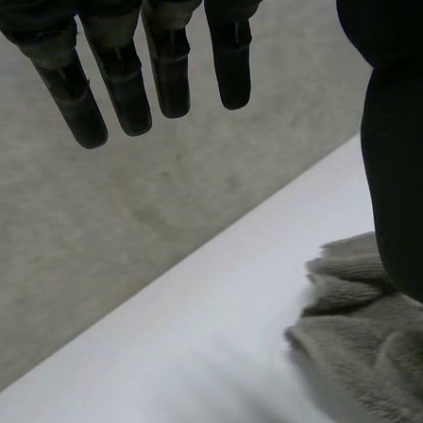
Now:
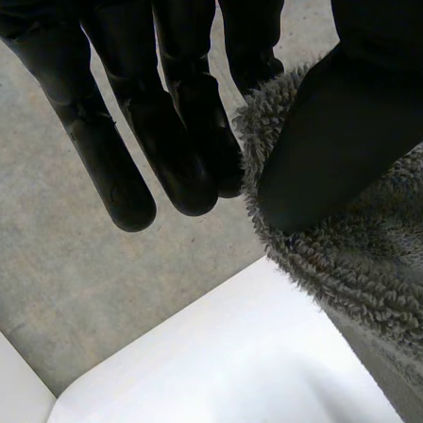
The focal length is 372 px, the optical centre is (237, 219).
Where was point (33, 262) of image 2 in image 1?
out of view
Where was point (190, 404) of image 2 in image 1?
out of view
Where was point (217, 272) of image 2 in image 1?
[54, 336]
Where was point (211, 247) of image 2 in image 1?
[44, 308]
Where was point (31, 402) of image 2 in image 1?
out of view
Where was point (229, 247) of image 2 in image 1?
[69, 306]
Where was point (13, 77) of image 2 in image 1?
out of view
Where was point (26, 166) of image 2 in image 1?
out of view
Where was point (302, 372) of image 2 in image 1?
out of view
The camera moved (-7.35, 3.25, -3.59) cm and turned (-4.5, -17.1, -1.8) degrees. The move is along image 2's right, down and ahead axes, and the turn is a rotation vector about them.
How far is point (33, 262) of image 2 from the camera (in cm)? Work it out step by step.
In image 1: out of view, so can't triangulate
Estimated depth ≈ 63.1 cm
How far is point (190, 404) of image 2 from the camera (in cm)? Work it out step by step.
In image 1: out of view, so can't triangulate
Estimated depth ≈ 42.9 cm
